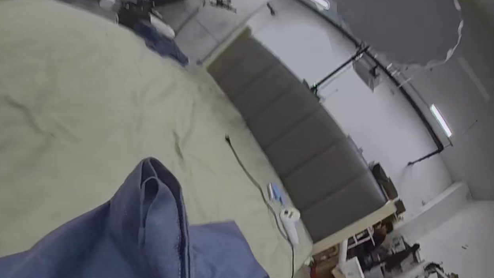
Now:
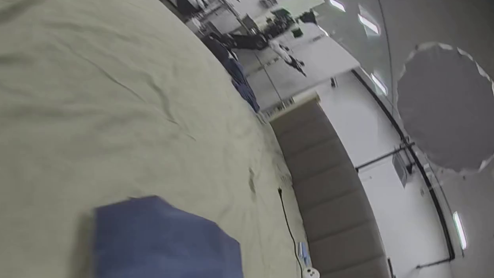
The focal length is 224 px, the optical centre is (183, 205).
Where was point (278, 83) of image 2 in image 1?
[211, 27]
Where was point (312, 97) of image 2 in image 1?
[242, 30]
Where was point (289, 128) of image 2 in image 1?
[227, 69]
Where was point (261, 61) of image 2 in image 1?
[188, 10]
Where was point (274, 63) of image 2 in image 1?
[202, 8]
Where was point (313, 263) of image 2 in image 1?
[292, 200]
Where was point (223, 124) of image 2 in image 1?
[125, 97]
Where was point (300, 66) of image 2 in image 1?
[228, 4]
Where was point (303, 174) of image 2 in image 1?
[255, 111]
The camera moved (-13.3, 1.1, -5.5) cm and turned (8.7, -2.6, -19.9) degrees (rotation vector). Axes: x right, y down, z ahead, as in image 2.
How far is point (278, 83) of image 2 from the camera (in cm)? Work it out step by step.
Match in image 1: (211, 27)
Lens distortion: too large to triangulate
Depth by eye ≈ 270.1 cm
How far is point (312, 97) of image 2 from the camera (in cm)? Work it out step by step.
Match in image 1: (242, 30)
Lens distortion: too large to triangulate
Depth by eye ≈ 113.1 cm
